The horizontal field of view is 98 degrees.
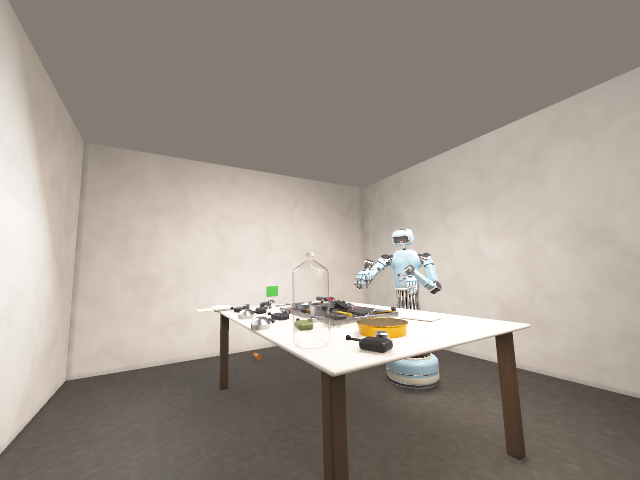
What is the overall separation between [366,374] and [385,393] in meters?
0.46

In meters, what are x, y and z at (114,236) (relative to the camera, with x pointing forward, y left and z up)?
(3.224, 2.387, 0.041)

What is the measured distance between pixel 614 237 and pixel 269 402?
3.16 meters

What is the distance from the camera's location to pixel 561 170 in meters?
2.63

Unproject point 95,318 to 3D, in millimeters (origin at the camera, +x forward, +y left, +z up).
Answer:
(3052, 2469, -863)

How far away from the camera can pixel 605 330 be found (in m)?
2.33

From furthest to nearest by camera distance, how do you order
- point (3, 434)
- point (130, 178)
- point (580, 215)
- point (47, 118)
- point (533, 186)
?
point (130, 178)
point (533, 186)
point (580, 215)
point (47, 118)
point (3, 434)

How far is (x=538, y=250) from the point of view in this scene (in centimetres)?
276.3

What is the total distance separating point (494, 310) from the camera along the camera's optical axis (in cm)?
310.1

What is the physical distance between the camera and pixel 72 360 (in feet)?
9.57

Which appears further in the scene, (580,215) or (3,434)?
(580,215)

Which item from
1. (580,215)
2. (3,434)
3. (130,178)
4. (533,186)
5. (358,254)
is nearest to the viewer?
(3,434)

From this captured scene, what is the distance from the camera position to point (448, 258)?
3.62 meters

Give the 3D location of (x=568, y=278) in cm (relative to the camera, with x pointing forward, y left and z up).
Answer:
(255.4, -228.7, -35.4)

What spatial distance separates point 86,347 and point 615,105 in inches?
217.73

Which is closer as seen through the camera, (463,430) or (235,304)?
(463,430)

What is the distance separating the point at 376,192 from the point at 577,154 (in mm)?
2702

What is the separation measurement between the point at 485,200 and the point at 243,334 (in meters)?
3.51

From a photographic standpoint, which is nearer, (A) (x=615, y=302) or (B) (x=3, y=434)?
(B) (x=3, y=434)

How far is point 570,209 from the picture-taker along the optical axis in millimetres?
2560

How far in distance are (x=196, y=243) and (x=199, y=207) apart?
1.602 feet

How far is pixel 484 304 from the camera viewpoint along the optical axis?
10.492ft

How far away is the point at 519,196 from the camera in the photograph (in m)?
2.93
